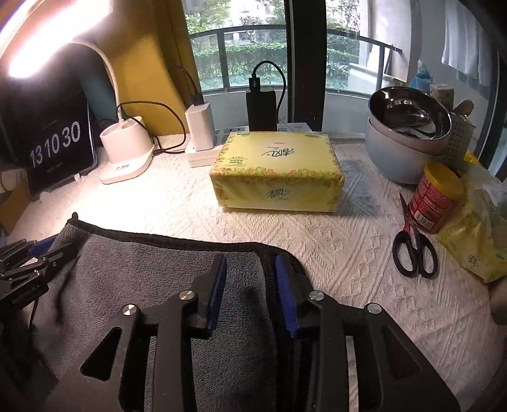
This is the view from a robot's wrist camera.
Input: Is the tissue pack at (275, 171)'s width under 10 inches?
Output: yep
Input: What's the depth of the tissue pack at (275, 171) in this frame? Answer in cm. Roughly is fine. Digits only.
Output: 16
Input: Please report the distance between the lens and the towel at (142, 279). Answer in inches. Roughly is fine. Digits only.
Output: 6
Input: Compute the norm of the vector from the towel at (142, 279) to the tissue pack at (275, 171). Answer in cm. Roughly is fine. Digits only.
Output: 15
